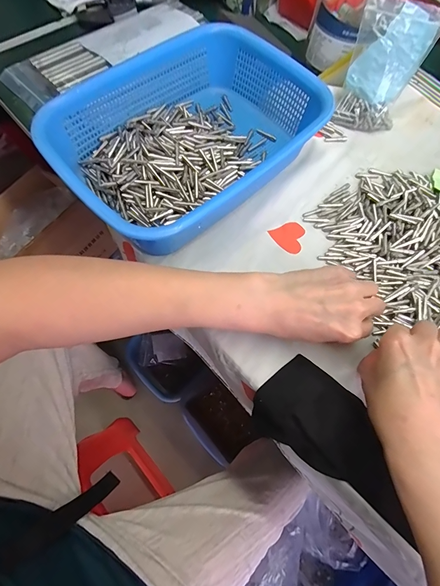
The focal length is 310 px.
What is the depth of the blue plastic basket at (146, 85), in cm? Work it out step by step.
Edges: (81, 201), (279, 51)
Real span ~ 28.3 cm
Span in pixels = sqrt((279 - 81)**2 + (201 - 51)**2) = 248 px
Depth = focal length * real span / span in pixels = 310 * 28.3 / 248 = 35.4 cm
